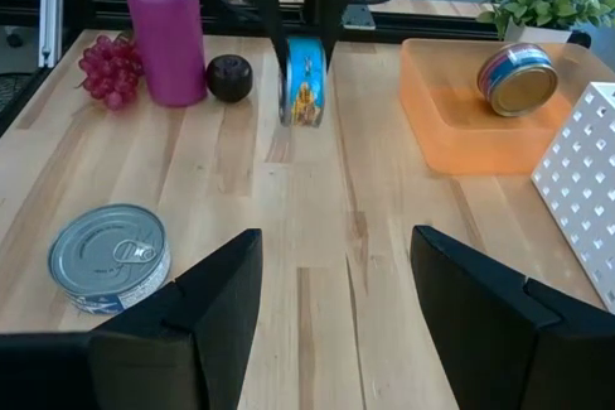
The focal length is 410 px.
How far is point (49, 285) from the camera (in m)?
0.323
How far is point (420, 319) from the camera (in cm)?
32.5
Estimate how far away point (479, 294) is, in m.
0.073
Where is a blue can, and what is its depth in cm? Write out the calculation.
Position in the image: (308, 80)
Edges: (300, 124), (309, 36)
Size in pixels = sqrt((309 - 300)^2 + (124 - 36)^2) = 88 px
True size: about 7.7 cm
Distance from the camera = focal length * true size / size in pixels = 410 * 7.7 / 88 = 35.9 cm
